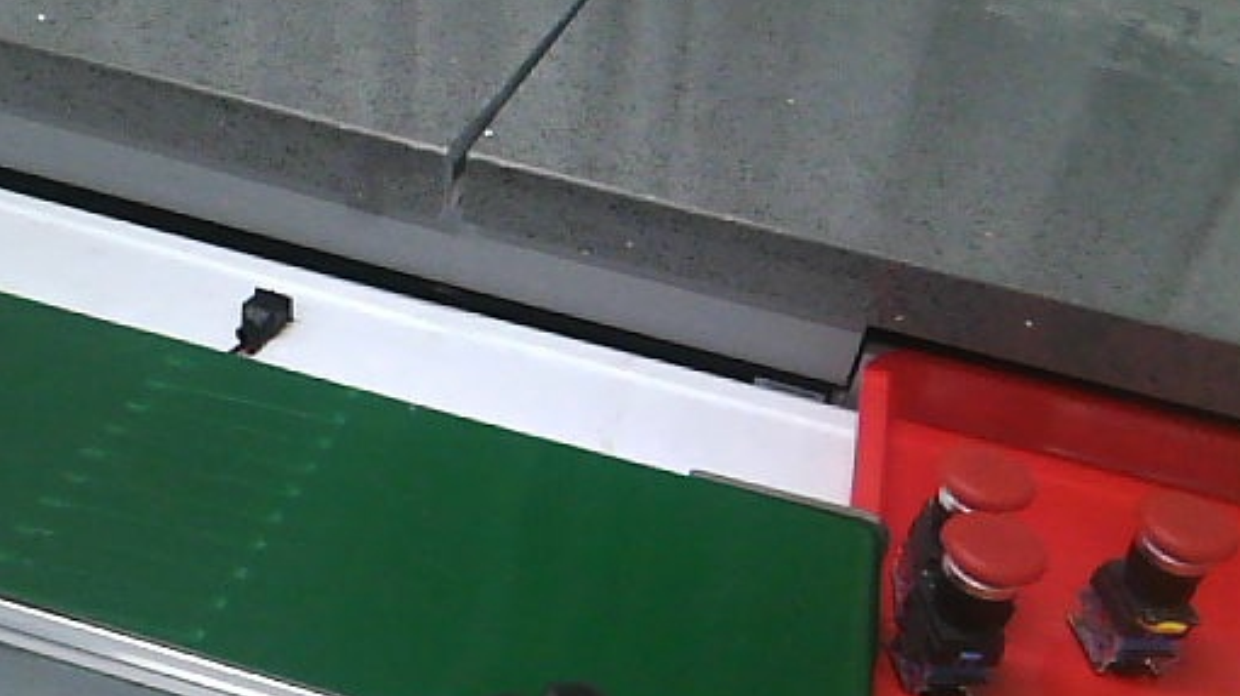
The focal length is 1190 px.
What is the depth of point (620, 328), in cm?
65.1
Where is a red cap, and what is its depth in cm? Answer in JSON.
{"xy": [988, 481], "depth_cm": 47.4}
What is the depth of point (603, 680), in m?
0.387
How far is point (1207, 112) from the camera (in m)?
0.781
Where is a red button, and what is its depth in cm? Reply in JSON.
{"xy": [993, 549], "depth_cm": 44.2}
